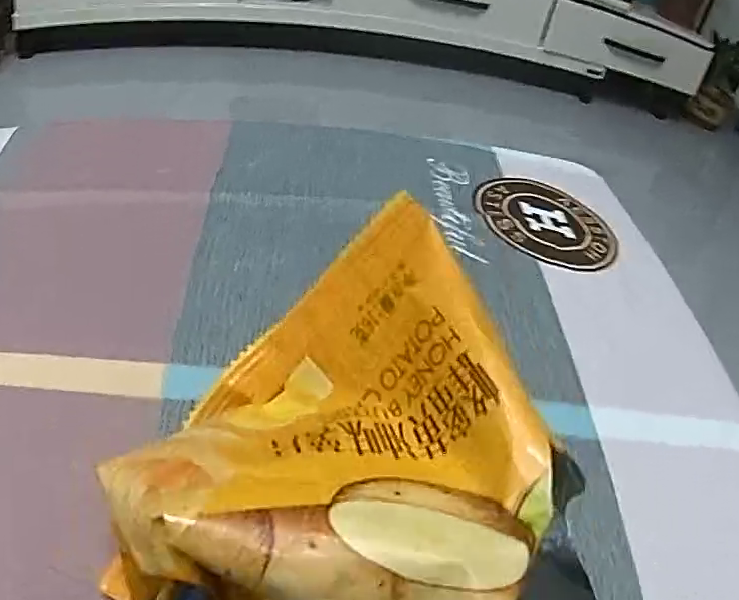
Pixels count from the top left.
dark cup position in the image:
not visible
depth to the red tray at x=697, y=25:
no red tray visible
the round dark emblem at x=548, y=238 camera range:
306 mm
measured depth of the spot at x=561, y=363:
239 mm
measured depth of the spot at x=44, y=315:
207 mm
